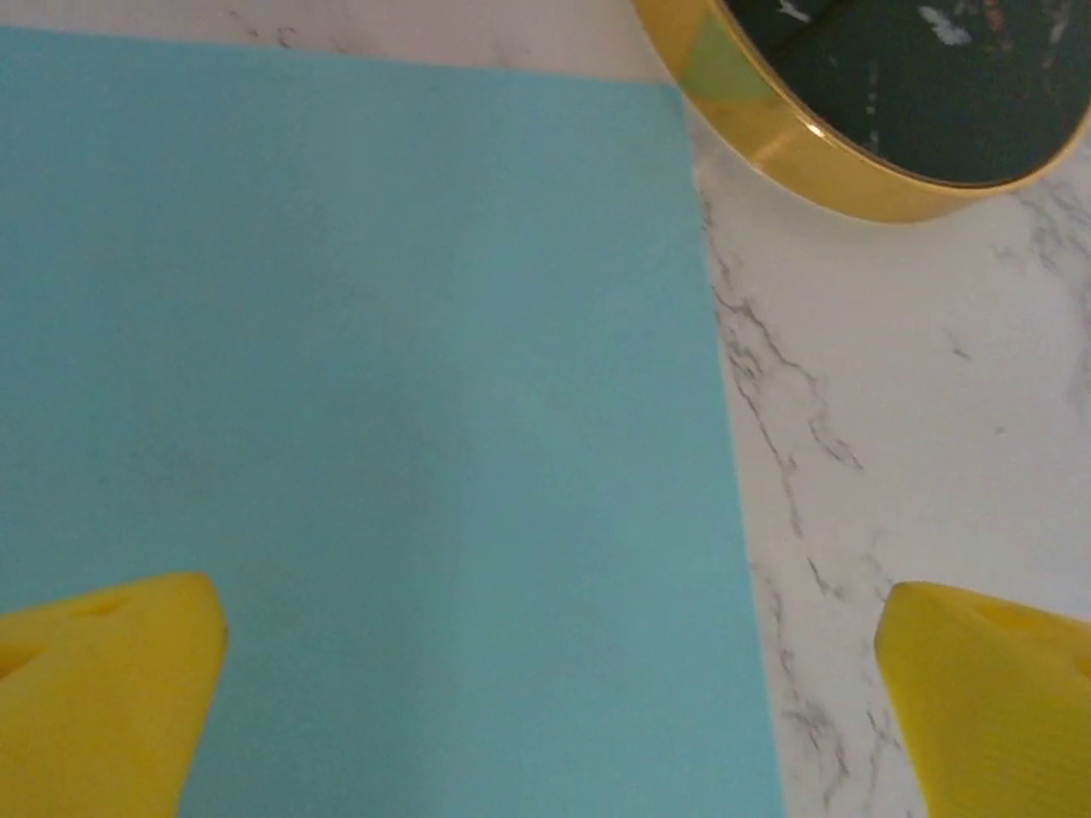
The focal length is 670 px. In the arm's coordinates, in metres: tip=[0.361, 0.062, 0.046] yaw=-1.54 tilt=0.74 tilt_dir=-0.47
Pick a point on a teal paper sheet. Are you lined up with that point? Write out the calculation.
Teal paper sheet: at (358, 331)
Where the gripper would land, going straight down: (475, 579)
Error right in the picture ≈ -0.024 m
Error up in the picture ≈ 0.047 m
Picture right, in the arm's axes = (cos(yaw), sin(yaw)) = (cos(-1.54), sin(-1.54)) = (0.031, -1.000)
Picture up, in the arm's axes = (-sin(yaw), cos(yaw)) = (1.000, 0.031)
Move = error right * picture right + error up * picture up = -0.024 * (0.031, -1.000) + 0.047 * (1.000, 0.031) = (0.046, 0.025) m
Goal = tip + move = (0.361, 0.062) + (0.046, 0.025) = (0.407, 0.087) m
Distance to move = sqrt(0.046^2 + 0.025^2) = 0.052 m
Lined up (within 0.02 m)? 0.052 >= 0.02, so no
